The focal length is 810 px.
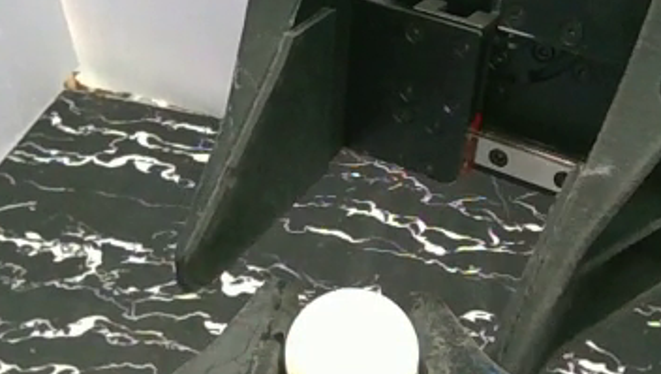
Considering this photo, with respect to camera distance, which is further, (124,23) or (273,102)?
(124,23)

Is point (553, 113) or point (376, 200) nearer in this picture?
point (553, 113)

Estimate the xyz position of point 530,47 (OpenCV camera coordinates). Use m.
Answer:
(0.055, -0.038, 0.222)

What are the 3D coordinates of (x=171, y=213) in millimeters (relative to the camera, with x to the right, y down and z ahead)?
(-157, 27, 819)

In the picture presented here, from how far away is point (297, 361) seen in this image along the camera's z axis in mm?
103

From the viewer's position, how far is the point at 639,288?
0.649ft

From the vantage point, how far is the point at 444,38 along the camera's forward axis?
218 mm

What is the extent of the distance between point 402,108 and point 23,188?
684 millimetres

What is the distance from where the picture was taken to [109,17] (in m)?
0.950

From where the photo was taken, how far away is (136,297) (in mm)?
733

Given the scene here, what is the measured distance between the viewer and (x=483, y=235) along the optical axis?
0.817m

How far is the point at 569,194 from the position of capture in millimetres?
167

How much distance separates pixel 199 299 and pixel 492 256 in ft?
0.938

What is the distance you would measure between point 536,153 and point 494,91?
2.2 centimetres

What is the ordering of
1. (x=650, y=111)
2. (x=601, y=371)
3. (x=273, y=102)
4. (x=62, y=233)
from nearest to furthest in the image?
(x=650, y=111), (x=273, y=102), (x=601, y=371), (x=62, y=233)

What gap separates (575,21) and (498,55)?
1.23 inches

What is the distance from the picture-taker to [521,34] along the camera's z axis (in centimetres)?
20.8

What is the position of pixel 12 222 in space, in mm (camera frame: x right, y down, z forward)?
(-308, 35, 798)

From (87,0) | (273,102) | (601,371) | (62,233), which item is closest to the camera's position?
(273,102)

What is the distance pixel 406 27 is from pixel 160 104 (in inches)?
30.19

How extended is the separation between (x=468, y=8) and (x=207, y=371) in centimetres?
15.3

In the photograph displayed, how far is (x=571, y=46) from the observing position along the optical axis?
0.664 feet
